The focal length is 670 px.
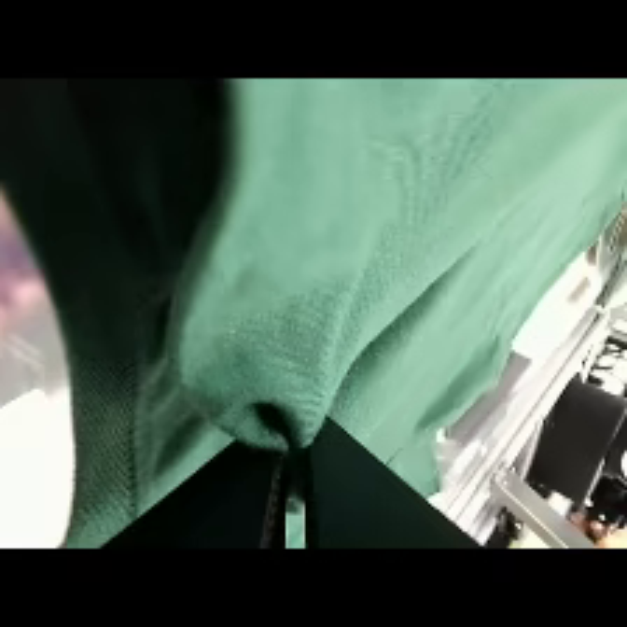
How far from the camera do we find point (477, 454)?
0.623m

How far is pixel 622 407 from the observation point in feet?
2.476

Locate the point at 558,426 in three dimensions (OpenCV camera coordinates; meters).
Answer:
(0.304, 0.117, 0.768)

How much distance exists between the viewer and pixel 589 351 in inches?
34.02

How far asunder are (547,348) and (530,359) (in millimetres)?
74

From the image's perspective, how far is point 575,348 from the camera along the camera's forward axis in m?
0.833

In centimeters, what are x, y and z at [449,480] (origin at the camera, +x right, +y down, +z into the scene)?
(13.3, 13.2, 56.9)

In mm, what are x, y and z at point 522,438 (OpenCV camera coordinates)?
(244, 121, 713)

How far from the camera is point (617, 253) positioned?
2.704 ft

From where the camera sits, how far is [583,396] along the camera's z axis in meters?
0.771

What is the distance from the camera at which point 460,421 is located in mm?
552

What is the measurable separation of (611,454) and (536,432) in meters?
0.086

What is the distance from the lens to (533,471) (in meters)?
0.817

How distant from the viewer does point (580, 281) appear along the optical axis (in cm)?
73.1
